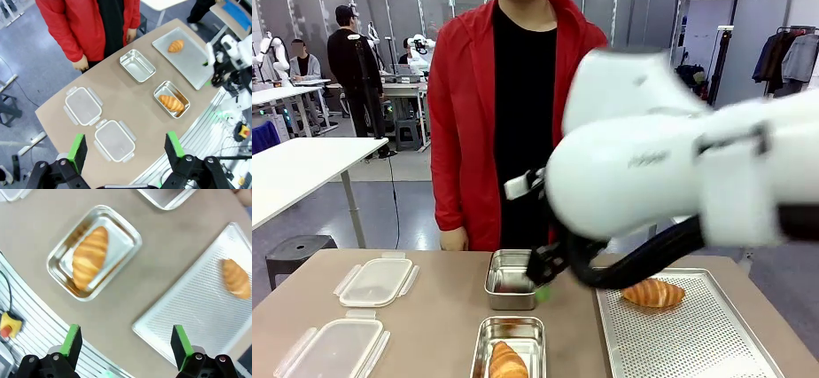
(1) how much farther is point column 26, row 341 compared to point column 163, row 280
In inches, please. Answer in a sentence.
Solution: It's 6.2 inches farther away.
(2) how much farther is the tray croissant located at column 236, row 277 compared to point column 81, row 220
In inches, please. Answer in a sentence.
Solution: It's 2.0 inches farther away.
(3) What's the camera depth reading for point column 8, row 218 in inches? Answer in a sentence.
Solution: The depth is 13.4 inches.
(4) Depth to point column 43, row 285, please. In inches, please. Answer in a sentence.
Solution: That's 14.8 inches.
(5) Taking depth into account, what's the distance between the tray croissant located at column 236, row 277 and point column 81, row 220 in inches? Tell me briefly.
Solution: Close to 15.6 inches.
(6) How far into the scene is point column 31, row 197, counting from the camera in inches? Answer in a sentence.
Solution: It's 13.2 inches away.
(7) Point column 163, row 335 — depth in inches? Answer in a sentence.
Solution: It's 15.9 inches away.
